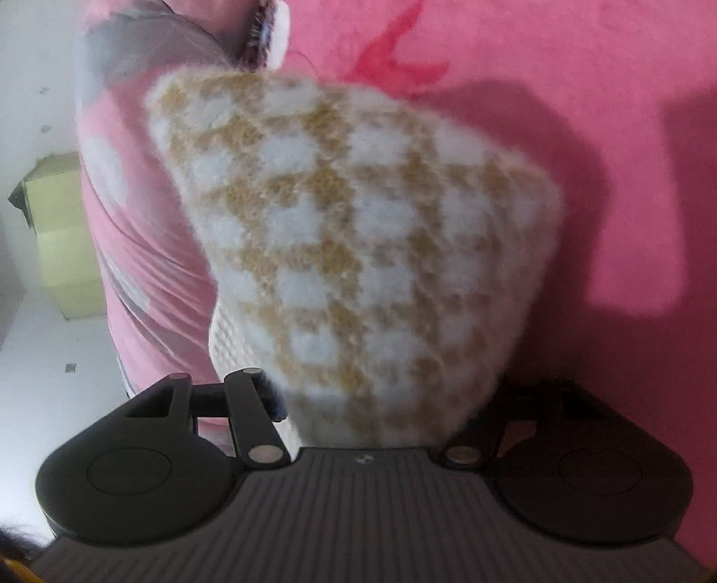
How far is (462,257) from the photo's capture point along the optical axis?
2.68 inches

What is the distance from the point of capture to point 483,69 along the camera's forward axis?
0.092 metres

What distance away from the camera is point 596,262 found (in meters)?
0.073

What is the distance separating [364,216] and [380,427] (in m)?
0.046

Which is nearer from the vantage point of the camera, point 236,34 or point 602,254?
point 602,254

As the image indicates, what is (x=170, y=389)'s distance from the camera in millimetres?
78

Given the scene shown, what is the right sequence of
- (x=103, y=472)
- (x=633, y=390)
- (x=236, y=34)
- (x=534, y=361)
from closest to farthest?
(x=103, y=472), (x=633, y=390), (x=534, y=361), (x=236, y=34)

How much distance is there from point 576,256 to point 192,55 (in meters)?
0.398

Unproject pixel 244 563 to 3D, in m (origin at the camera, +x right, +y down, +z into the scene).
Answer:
(-0.016, 0.038, 0.032)

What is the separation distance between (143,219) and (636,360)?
0.417 m

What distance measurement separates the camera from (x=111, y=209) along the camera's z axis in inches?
12.37

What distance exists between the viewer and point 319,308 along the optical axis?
7.0cm

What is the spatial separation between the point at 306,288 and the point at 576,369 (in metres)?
0.079

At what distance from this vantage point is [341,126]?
0.068 metres

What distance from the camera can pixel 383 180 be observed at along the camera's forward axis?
66 mm

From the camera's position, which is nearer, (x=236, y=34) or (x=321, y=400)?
(x=321, y=400)

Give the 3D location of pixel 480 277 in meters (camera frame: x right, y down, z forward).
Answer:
(0.026, -0.002, 0.070)

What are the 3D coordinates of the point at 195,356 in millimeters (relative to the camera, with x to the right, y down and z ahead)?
(-229, 99, 421)

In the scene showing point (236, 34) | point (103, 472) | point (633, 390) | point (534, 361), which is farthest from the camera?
point (236, 34)

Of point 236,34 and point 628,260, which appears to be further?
point 236,34

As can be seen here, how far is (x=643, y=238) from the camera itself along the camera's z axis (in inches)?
2.34

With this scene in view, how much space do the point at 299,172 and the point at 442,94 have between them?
8.1cm

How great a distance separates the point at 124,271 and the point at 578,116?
0.459m
